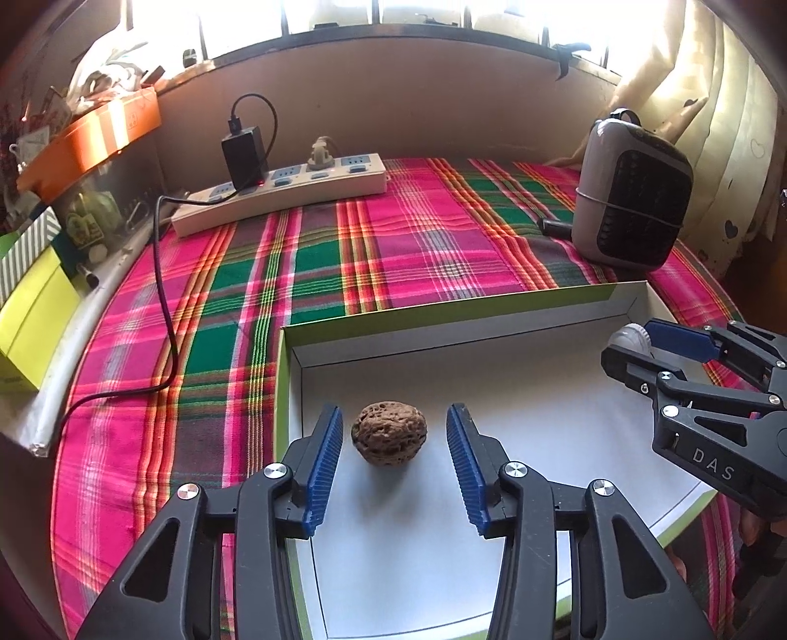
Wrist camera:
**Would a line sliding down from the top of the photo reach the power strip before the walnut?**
yes

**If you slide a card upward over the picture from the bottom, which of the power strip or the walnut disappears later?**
the power strip

